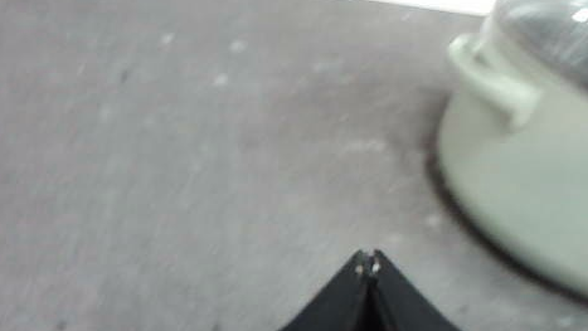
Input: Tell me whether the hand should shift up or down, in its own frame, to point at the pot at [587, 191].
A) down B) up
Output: A
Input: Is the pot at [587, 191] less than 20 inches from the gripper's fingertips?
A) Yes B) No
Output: A
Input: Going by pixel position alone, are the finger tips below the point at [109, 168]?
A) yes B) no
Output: A
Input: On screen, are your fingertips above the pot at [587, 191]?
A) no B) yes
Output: A
